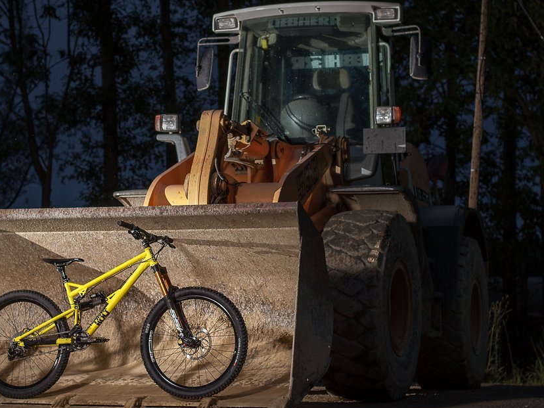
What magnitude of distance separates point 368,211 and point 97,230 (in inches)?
69.4

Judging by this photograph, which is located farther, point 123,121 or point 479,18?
point 123,121

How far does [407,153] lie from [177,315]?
101 inches

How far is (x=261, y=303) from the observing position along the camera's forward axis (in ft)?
23.2

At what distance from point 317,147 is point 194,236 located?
117 centimetres

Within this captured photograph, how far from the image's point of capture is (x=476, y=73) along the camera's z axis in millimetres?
19468

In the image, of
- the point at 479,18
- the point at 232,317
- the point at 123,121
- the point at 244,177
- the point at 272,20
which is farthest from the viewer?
the point at 123,121

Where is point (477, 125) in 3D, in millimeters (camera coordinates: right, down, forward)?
(3058, -1172, 15717)

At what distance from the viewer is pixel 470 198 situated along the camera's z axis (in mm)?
15234

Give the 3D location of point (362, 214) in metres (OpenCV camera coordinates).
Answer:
(0.58, 0.07, 6.76)

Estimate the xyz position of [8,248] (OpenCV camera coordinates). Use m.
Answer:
(-1.76, 0.30, 6.97)

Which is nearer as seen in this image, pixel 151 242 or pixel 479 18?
pixel 151 242

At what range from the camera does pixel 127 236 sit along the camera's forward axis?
22.4 ft

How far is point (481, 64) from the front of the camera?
49.7 ft

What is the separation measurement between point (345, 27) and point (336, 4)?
0.66 ft

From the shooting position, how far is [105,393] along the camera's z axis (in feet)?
21.1

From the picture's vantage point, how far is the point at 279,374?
6574 millimetres

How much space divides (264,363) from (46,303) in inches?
57.3

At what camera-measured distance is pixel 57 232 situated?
6.88 m

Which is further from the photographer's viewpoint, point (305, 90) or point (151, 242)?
point (305, 90)

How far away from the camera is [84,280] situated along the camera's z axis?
7121 mm

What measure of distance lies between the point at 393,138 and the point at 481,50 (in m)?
8.38

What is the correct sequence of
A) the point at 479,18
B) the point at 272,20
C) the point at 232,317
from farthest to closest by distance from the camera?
the point at 479,18 > the point at 272,20 > the point at 232,317
